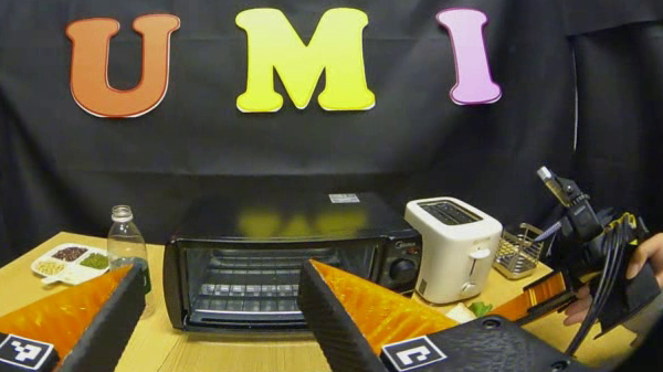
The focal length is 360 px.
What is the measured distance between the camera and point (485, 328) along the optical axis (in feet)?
0.29

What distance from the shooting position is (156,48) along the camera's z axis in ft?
2.28

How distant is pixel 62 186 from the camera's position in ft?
2.28

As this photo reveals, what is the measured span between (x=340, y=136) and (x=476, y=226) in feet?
1.40

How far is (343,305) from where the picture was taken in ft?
0.40

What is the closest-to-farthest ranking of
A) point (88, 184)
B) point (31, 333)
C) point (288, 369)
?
point (31, 333) → point (288, 369) → point (88, 184)

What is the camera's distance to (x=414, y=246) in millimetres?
427

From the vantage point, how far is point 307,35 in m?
0.78

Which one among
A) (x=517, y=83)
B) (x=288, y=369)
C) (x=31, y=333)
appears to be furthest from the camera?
(x=517, y=83)

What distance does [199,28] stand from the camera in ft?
2.35

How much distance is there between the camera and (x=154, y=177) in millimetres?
751

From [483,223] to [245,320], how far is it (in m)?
0.38

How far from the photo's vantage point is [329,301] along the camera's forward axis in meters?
0.12

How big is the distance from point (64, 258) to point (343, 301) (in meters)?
0.66

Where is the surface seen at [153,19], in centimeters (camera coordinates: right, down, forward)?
(-41.6, -45.2, 67.6)

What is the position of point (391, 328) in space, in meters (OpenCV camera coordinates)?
(0.022, 0.051, 0.103)

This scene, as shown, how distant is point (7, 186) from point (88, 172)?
0.26 meters

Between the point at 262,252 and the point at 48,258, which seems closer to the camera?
the point at 262,252

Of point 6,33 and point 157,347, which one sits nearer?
point 157,347

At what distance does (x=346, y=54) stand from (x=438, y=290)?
624 mm

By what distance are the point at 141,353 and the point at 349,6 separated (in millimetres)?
922

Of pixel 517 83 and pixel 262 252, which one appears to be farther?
pixel 517 83

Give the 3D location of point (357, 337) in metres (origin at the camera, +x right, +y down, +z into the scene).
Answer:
(0.011, 0.052, 0.098)
